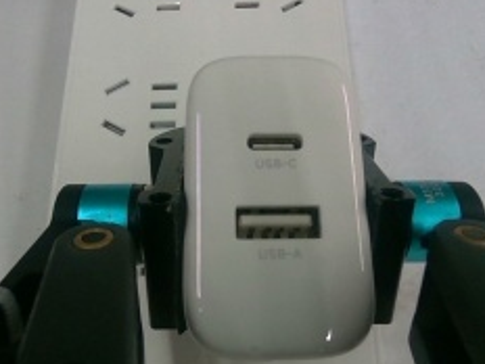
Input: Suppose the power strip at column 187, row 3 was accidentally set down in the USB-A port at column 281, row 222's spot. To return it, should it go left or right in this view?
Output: left
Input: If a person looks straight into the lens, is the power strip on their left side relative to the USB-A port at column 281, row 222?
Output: no
